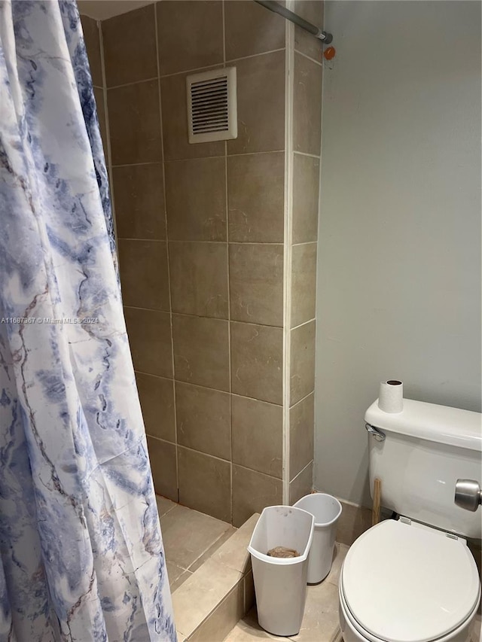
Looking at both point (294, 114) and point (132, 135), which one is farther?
point (132, 135)

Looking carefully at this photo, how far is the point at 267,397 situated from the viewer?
1.70 meters

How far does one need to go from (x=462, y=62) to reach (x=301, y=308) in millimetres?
882

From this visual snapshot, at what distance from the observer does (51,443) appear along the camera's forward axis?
71cm

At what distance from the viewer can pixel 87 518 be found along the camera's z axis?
749mm

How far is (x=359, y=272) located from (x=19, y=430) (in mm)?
1241

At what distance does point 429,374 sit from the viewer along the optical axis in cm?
158

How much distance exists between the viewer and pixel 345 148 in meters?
1.60

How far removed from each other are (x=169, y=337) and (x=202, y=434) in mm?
417

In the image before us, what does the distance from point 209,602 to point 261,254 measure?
1128 mm

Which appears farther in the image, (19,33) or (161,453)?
(161,453)

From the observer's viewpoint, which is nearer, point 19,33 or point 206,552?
point 19,33

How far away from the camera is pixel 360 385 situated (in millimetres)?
1727

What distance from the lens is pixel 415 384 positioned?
1.62 meters

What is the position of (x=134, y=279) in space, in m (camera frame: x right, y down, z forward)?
(-0.45, -0.17, 1.97)

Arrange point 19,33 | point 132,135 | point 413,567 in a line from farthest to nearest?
point 132,135, point 413,567, point 19,33

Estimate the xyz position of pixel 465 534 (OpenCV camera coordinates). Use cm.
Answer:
(69, 66, 145)

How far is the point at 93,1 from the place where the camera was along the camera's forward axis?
164cm

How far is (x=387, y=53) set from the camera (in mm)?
1464

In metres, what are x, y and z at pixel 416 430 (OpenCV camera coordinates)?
(0.54, 0.34, 1.45)

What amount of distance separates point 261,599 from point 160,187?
1.49 metres

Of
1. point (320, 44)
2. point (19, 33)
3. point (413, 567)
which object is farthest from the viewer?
point (320, 44)

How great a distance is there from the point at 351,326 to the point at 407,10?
39.4 inches
